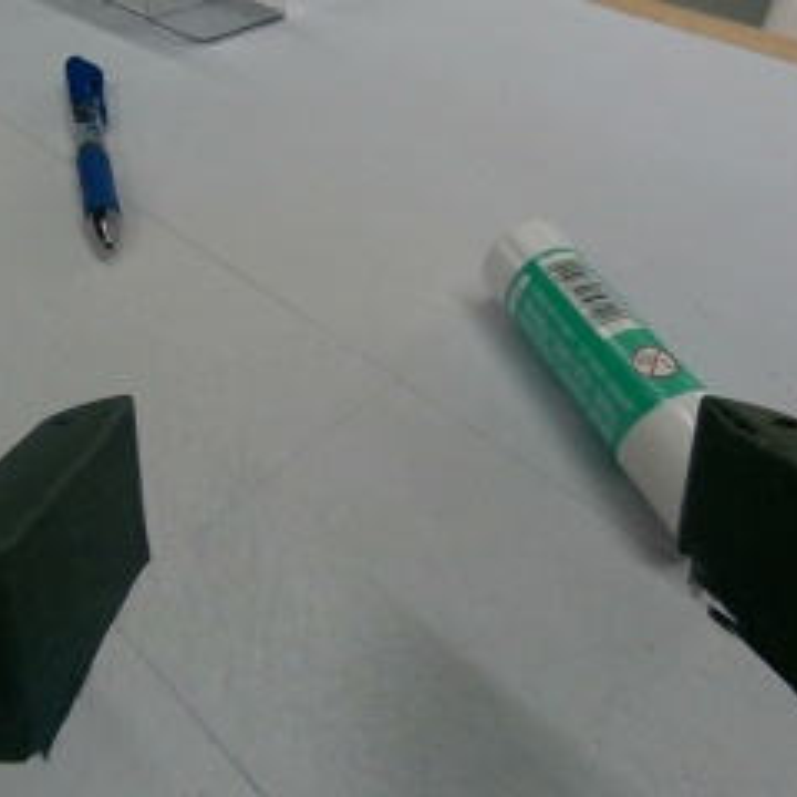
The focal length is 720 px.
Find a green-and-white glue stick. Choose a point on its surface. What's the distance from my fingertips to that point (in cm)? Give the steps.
Where the fingertips would meet: pixel (404, 439), depth ≈ 11.2 cm
Green-and-white glue stick: pixel (629, 383), depth ≈ 16.3 cm
Forward = object depth − fingertip depth = 16.3 − 11.2 = 5.1 cm
Right of the fingertips ≈ 5.5 cm
Down from the fingertips ≈ -1.0 cm
Straight-line distance = √(forward² + right² + down²) = √(5.1² + 5.5² + (-1.0)²) = 7.6 cm
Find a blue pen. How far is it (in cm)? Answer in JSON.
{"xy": [81, 74], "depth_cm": 30.0}
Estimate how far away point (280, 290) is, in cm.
21.9
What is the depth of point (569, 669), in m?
0.14
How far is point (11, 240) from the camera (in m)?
0.23
